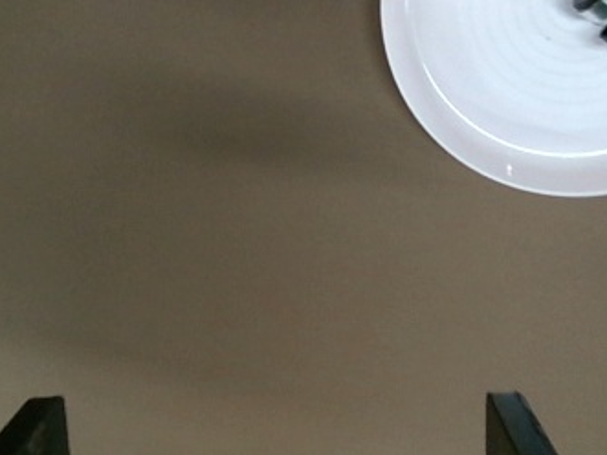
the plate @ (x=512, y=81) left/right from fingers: right 10 cm
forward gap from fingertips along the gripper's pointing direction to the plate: 19 cm
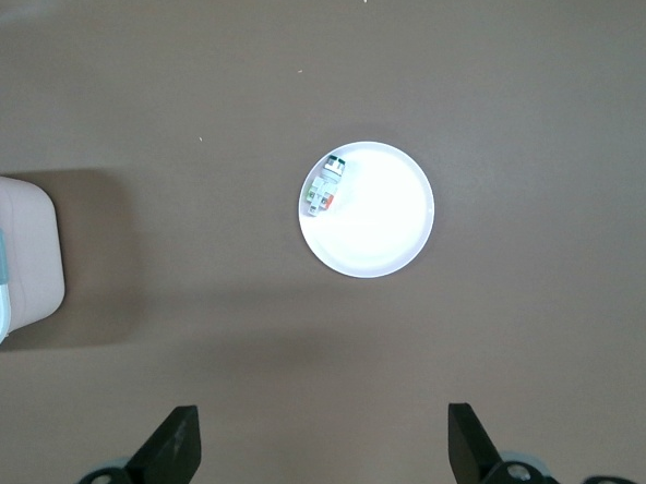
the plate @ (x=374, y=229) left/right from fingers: right 5 cm
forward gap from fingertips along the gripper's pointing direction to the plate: 44 cm
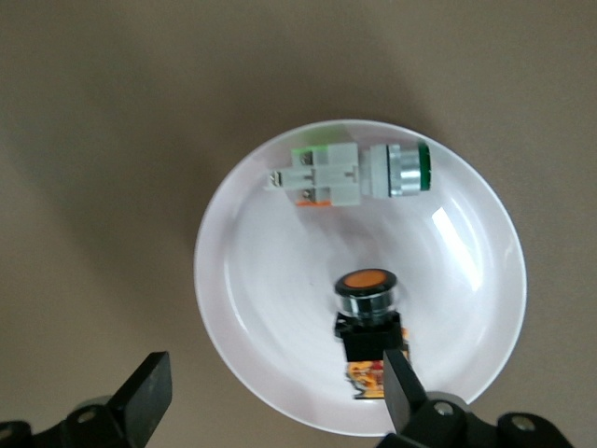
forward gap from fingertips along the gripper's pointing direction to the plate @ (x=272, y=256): 7 cm
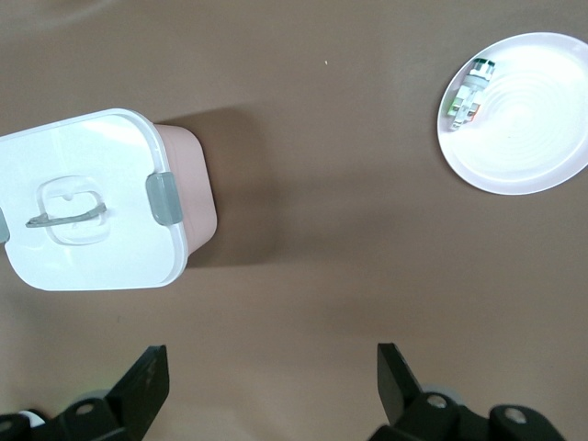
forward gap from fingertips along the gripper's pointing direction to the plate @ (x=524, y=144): 29 cm
